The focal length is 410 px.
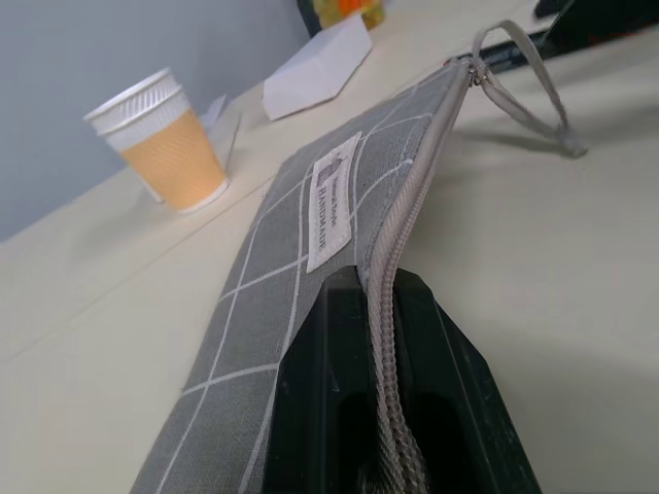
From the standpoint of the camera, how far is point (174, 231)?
0.317 meters

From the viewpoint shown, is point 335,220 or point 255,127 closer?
point 335,220

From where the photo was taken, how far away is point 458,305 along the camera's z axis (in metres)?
0.133

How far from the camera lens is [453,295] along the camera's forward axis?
0.137 meters

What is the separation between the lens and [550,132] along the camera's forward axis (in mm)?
185

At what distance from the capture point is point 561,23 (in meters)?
0.250

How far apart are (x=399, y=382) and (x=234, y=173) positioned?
0.328 meters

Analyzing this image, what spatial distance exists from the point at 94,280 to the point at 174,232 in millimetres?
69

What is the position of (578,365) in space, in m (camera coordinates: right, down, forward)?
(0.064, 0.030, 0.103)

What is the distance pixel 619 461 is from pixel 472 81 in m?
0.136

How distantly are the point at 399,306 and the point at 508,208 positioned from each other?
0.109m

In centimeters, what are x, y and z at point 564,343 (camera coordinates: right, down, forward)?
(6.4, 2.6, 10.9)

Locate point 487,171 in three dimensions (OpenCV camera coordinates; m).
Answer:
(0.073, -0.035, 0.186)

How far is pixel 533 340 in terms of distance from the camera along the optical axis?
0.113 metres

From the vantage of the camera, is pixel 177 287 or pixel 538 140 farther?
pixel 177 287

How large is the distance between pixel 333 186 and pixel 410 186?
0.055 m

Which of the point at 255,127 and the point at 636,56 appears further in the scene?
the point at 255,127

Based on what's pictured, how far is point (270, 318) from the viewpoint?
0.137 metres

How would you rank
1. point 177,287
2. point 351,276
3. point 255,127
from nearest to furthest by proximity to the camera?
point 351,276 → point 177,287 → point 255,127

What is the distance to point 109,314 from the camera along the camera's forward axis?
25.0cm

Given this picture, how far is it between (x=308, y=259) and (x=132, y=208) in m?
0.341

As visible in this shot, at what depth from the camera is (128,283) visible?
27.5cm

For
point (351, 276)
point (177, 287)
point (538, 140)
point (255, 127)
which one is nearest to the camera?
point (351, 276)
